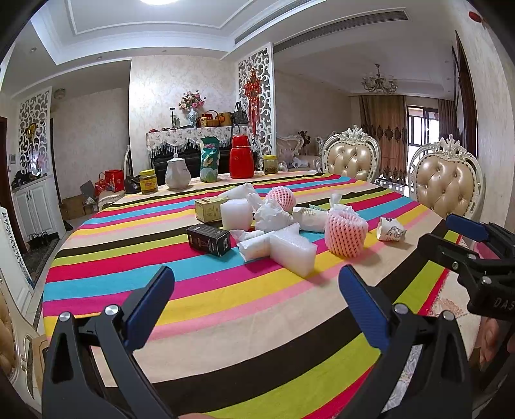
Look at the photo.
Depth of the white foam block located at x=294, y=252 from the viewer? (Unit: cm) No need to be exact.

30

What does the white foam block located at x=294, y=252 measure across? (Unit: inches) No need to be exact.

2

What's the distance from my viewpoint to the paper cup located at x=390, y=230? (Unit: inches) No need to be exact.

14

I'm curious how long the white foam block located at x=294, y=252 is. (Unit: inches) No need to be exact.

3

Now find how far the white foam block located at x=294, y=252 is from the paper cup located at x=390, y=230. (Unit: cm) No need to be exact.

23

